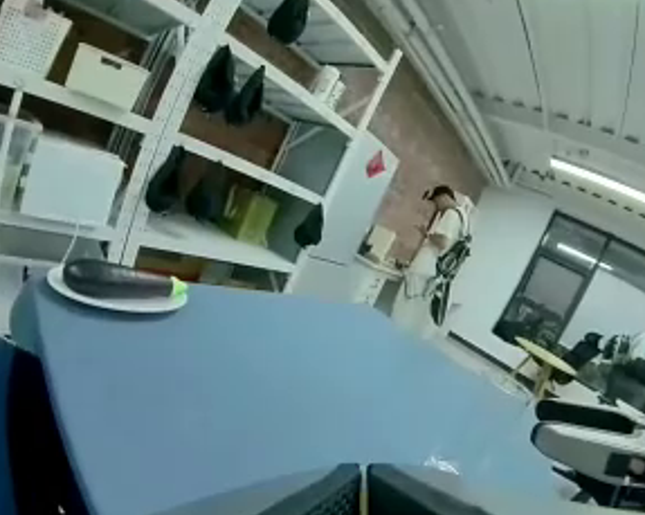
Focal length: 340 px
Where along the depth axis is the point at <596, 109>, counting from the camera, in millimetres? Roughly is fine. Write numbers in words.
Answer:
two thousand three hundred sixty-nine millimetres
Does the point at <329, 360> or the point at <171, 217> sit farther from the camera?
Answer:
the point at <171, 217>
Does the point at <351, 52> sit beyond the 900 millimetres mark from the camera?
Answer:
yep
Which is further off, the point at <205, 489> or the point at <68, 381>?
Answer:
the point at <68, 381>
